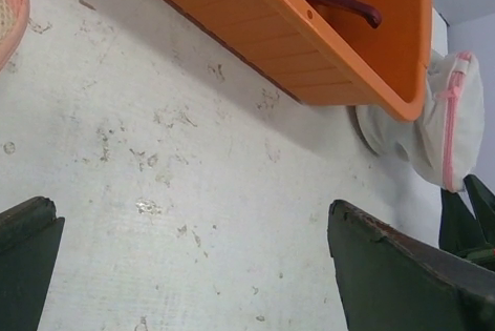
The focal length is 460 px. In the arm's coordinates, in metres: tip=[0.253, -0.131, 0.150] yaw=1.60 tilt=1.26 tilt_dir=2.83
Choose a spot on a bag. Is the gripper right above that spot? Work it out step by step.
Bag: pixel (435, 142)
Spot straight below the gripper: (12, 226)
Error right in the image ≈ 0.388 m
Error up in the image ≈ 0.104 m
Image right, in the arm's axes = (cos(yaw), sin(yaw)) = (cos(1.60), sin(1.60)) = (-0.029, 1.000)
Image up, in the arm's axes = (-sin(yaw), cos(yaw)) = (-1.000, -0.029)
Move = error right × image right + error up × image up = 0.388 × (-0.029, 1.000) + 0.104 × (-1.000, -0.029) = (-0.115, 0.385) m
Target = tip + move = (0.253, -0.131) + (-0.115, 0.385) = (0.138, 0.254) m
Length of the move = √((-0.115)² + 0.385²) = 0.402 m
Lined up (within 0.02 m)? 0.402 ≥ 0.02, so no
